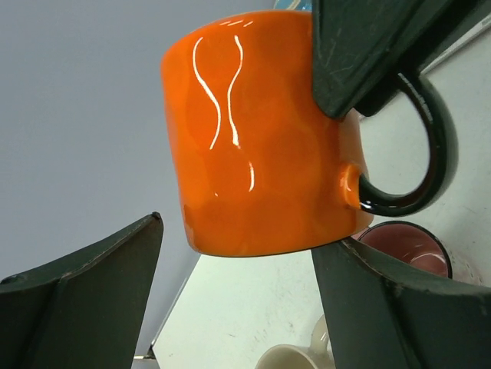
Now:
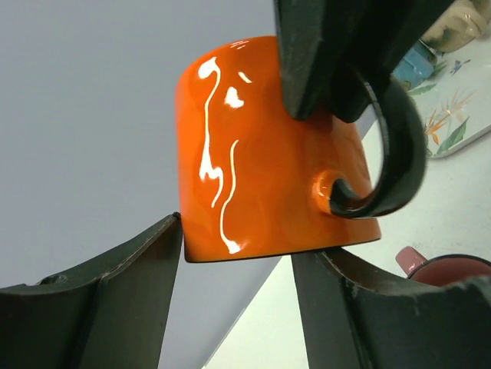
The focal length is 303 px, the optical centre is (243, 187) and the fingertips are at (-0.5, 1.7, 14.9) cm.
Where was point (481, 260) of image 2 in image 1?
[419, 227]
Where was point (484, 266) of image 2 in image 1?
[425, 235]
